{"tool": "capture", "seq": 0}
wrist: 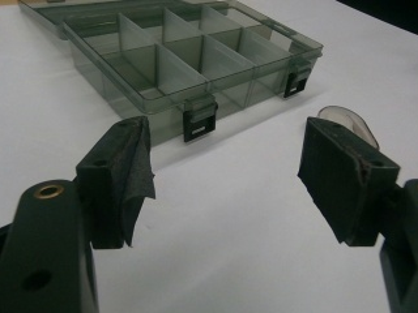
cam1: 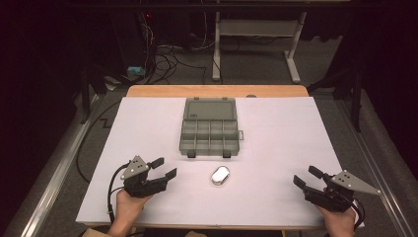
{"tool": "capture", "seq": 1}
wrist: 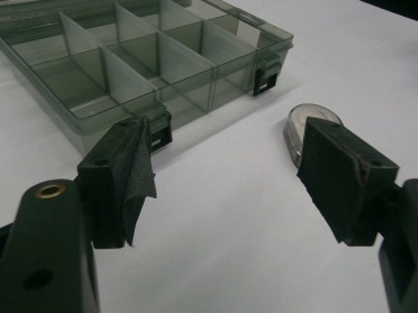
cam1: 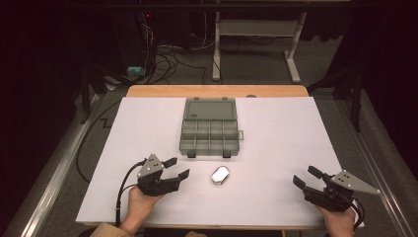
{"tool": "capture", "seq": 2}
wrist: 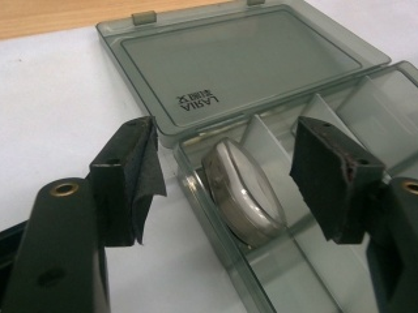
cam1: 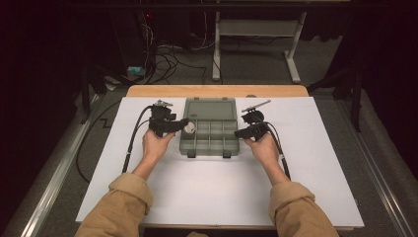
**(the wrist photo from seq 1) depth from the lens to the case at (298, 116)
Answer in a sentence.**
The case at (298, 116) has a depth from the camera of 20.7 cm.

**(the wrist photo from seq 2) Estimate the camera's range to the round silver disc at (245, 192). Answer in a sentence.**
The round silver disc at (245, 192) lies at roughly 13.1 cm from the camera.

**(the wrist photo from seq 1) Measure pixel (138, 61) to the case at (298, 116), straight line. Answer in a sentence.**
A straight line from pixel (138, 61) to the case at (298, 116) would be 13.1 cm long.

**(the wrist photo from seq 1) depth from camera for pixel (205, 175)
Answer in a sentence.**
The estimated depth of pixel (205, 175) from the camera is 18.2 cm.

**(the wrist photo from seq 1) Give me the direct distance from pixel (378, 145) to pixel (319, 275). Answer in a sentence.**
The distance separating pixel (378, 145) and pixel (319, 275) is roughly 13.1 cm.

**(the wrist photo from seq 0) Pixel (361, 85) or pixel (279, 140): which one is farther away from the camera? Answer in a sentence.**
Of pixel (361, 85) and pixel (279, 140), the one farther from the camera is pixel (361, 85).

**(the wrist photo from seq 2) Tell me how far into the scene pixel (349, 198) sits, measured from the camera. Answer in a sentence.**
Seen from the camera, pixel (349, 198) lies at a depth of 7.8 cm.

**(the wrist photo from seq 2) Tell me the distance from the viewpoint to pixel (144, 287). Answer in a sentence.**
The camera sees pixel (144, 287) at a depth of 14.6 cm.

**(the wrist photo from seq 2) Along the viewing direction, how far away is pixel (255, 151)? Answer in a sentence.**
Pixel (255, 151) lies at roughly 17.3 cm from the camera.

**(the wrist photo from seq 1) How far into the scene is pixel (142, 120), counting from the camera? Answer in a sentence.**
From where the picture was taken, pixel (142, 120) is about 10.8 cm away.

